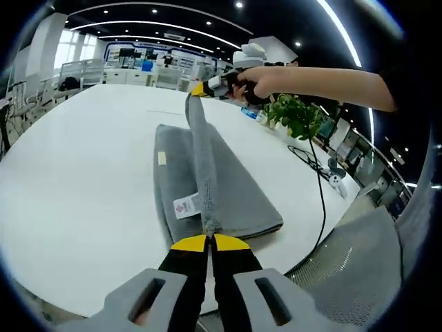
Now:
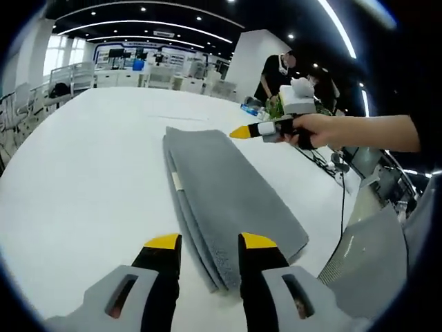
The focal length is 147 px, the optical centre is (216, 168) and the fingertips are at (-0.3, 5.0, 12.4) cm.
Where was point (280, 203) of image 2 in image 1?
[259, 192]
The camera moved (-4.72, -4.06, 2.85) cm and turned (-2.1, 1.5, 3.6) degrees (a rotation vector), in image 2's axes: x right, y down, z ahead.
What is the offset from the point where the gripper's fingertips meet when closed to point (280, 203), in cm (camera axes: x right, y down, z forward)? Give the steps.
Match in image 1: (259, 192)
Lens distortion: too large to triangulate
Depth ~ 25.7 cm
Right of the camera ~ 12.1 cm
Down from the camera ~ 6.6 cm
From the fingertips = (right, down, depth) - fingertips = (12.1, 6.6, 25.7) - (-0.3, 5.0, 12.4) = (12.4, 1.6, 13.3) cm
Would the fingertips close on that exact spot? no
